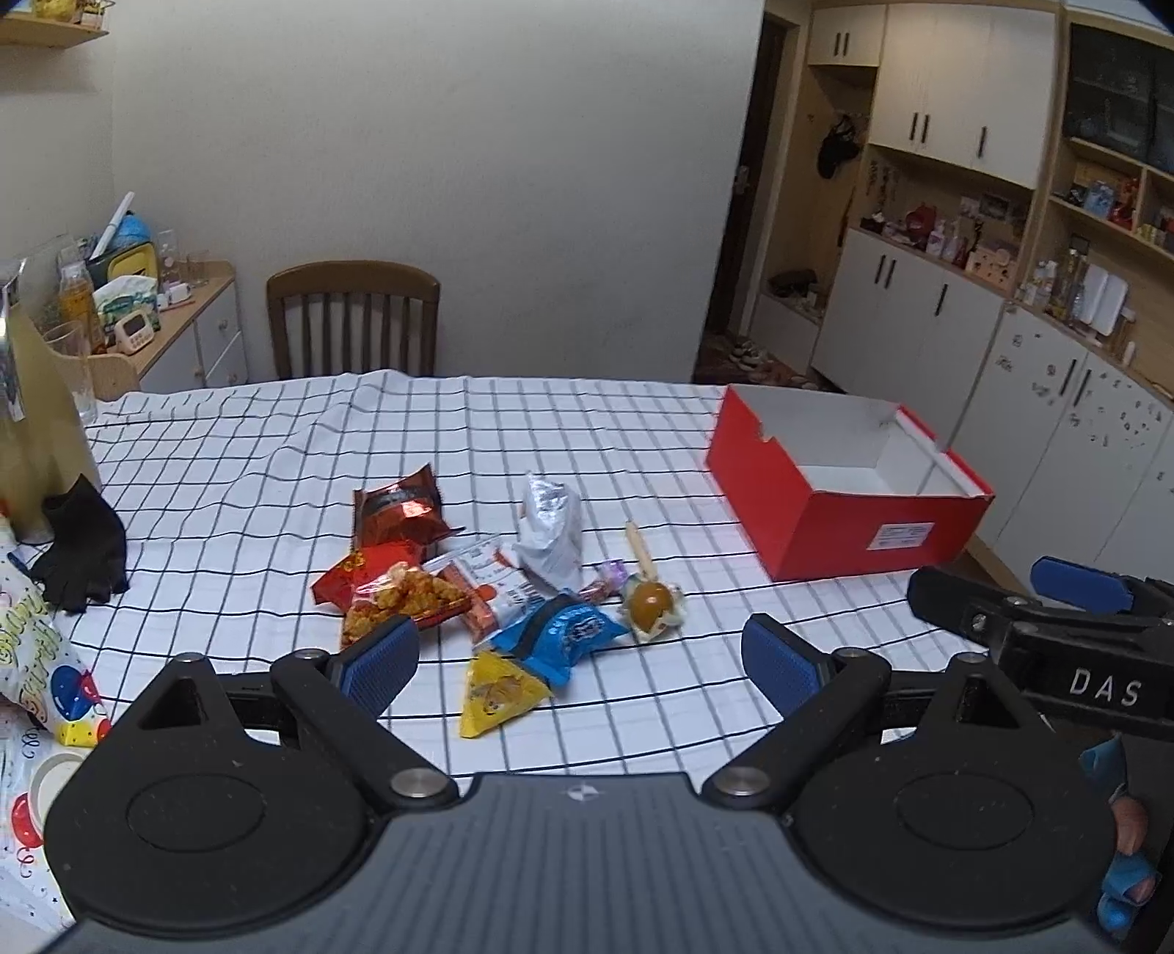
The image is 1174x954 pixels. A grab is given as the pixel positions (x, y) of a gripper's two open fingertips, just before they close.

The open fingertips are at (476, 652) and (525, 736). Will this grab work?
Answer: Yes

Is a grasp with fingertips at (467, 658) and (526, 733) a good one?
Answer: Yes

